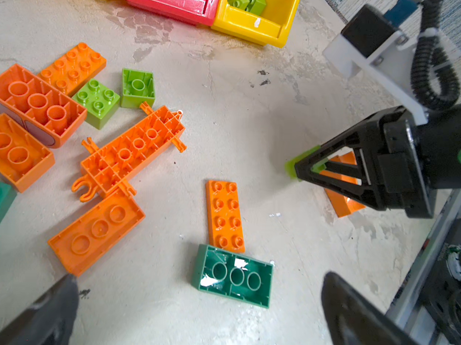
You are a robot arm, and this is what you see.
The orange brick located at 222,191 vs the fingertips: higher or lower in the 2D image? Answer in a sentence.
In the 2D image, the orange brick located at 222,191 appears higher than the fingertips.
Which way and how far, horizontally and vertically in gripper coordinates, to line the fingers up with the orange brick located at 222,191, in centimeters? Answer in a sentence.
In the end effector's frame, pointing the fingers straight at the orange brick located at 222,191 calls for a shift of 2.5 centimeters right and 6.5 centimeters down.
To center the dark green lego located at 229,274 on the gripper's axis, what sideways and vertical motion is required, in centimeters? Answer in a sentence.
The in-plane displacement from the gripper axis to the dark green lego located at 229,274 amounts to 2.6 centimeters right and 9.2 centimeters down.
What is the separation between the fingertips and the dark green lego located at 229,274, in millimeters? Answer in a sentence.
The distance from the fingertips to the dark green lego located at 229,274 is 120 millimeters.
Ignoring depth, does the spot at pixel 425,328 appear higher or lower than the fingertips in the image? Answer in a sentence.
The spot at pixel 425,328 is lower in the image.
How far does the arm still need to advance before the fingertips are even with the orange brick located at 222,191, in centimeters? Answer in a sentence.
Ignoring sideways offset, the orange brick located at 222,191 is ahead of the fingertips along the approach axis by 13.9 centimeters.
